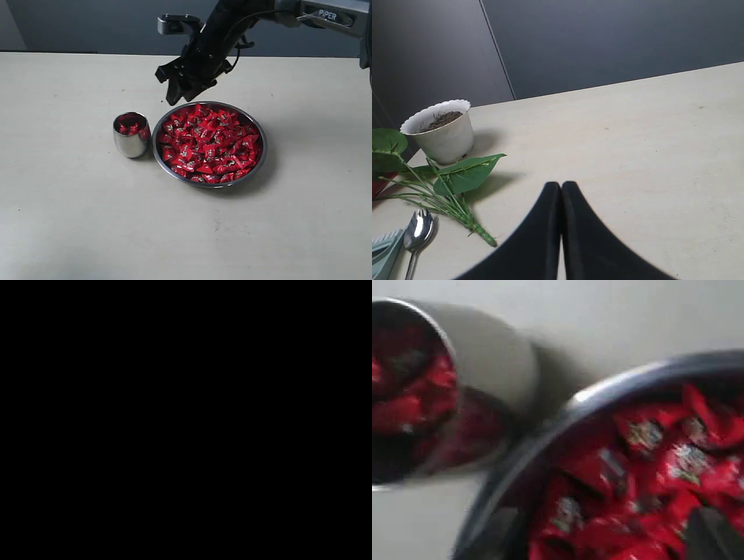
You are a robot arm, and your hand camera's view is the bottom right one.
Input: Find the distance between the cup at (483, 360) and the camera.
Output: I'd say 18.5 centimeters.
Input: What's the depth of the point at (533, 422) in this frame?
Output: Depth: 22.7 centimeters.
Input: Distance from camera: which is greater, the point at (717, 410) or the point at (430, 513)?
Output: The point at (430, 513), by depth.
